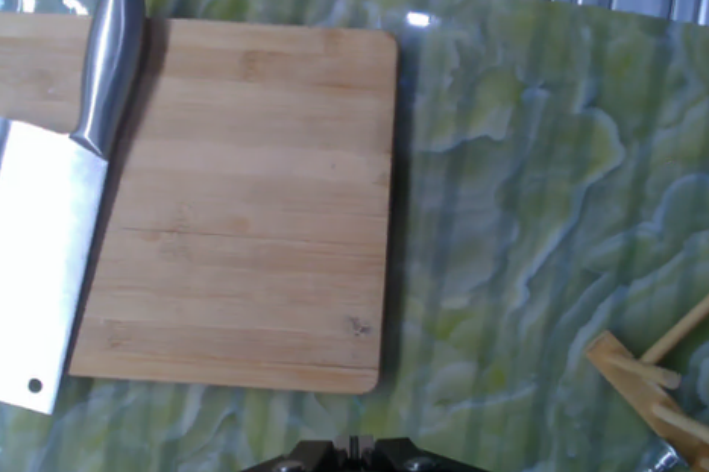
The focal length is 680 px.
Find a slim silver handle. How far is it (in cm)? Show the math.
Location: (114, 40)
Edge pixels: (84, 68), (133, 77)
Apparent size = √((133 - 84)² + (77 - 68)²) = 50 px
True size ≈ 3.0 cm
Distance from the camera = focal length × true size / apparent size = 680 × 3.0 / 50 = 40.8 cm
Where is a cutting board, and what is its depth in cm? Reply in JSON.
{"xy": [236, 301], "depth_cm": 44.9}
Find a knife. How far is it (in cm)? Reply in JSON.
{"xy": [44, 166], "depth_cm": 44.7}
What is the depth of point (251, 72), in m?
0.447
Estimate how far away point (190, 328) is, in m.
0.451
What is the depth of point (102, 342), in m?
0.454
